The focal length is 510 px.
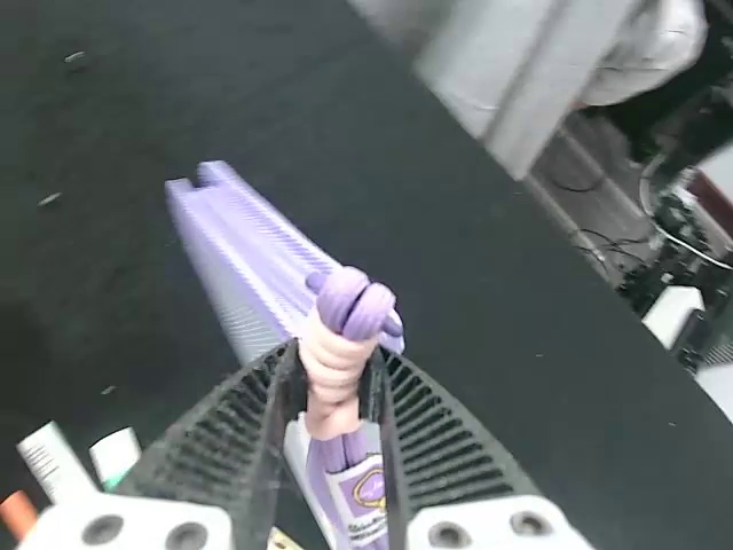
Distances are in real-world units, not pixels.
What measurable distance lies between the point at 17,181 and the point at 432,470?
1.182 ft

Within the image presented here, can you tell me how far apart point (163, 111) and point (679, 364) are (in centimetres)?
47.8

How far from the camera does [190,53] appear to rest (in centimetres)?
40.4

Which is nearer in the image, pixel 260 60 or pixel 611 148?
pixel 260 60

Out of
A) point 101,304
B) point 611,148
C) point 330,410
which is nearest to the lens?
point 330,410

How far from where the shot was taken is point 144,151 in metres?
0.368

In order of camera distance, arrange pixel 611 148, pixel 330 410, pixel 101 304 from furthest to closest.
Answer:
pixel 611 148, pixel 101 304, pixel 330 410

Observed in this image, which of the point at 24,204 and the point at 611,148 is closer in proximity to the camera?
the point at 24,204

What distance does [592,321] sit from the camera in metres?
0.444

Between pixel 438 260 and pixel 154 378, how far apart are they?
22.3 centimetres

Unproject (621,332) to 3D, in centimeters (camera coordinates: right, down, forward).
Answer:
(21.4, 5.0, 45.0)

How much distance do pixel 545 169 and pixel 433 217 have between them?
1.241 meters

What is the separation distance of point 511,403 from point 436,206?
6.59 inches

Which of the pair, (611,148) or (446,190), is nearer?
(446,190)

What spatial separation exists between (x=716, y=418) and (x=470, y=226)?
0.913ft

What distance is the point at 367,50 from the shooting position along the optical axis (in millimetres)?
455

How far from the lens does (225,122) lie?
39.4cm

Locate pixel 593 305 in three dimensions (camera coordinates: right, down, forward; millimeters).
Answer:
(190, 26, 449)

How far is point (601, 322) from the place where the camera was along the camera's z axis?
44.7 centimetres

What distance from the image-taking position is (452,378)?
38.9cm

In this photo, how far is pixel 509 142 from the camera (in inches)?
26.88

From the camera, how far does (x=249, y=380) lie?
112mm

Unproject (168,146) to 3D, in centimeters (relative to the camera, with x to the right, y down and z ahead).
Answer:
(-14.9, -9.3, 37.4)
